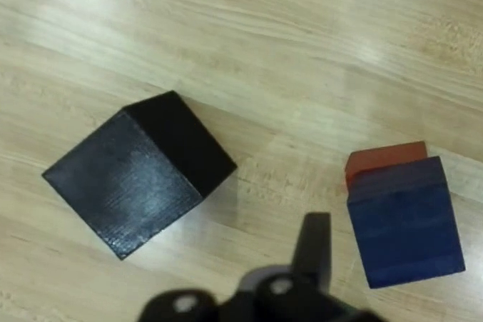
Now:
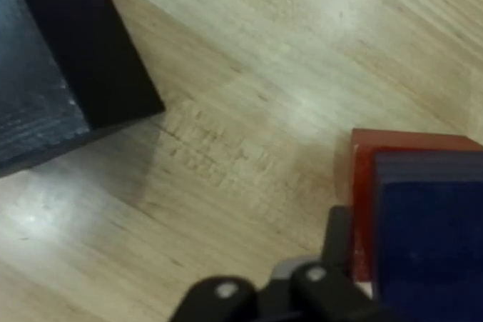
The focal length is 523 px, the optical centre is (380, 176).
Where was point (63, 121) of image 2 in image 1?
[189, 200]
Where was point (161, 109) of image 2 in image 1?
[235, 167]
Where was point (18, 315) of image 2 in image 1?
hidden
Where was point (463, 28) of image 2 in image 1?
[405, 73]
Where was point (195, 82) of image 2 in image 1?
[250, 146]
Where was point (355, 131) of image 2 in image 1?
[352, 154]
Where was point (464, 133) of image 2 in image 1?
[422, 138]
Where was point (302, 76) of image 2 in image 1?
[312, 127]
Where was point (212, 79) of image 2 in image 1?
[259, 142]
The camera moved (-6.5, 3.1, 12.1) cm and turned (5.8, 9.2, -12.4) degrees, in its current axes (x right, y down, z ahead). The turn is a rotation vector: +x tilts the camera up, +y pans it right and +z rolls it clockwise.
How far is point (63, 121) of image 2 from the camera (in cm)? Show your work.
Match in image 1: (189, 200)
Lens distortion: small
Without the rotation = (189, 200) rotated by (-5.8, -9.2, 12.4) degrees = (79, 202)
Disparity in y = 202 − 121 = 81 px
Pixels from centre = 202 − 176 = 26 px
Depth = (focal length × move down − pixels from centre × move ahead) / disparity = (523 × 3.1 − 26 × 12.1) / 81 = (1621.3 − 314.6) / 81 = 1306.7 / 81 = 16.1 cm
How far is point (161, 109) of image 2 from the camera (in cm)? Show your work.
Match in image 1: (235, 167)
Lens distortion: small
Without the rotation = (235, 167) rotated by (-5.8, -9.2, 12.4) degrees = (140, 178)
Disparity in y = 178 − 109 = 69 px
Pixels from centre = 178 − 176 = 2 px
Depth = (focal length × move down − pixels from centre × move ahead) / disparity = (523 × 3.1 − 2 × 12.1) / 69 = (1621.3 − 24.2) / 69 = 1597.1 / 69 = 23.1 cm
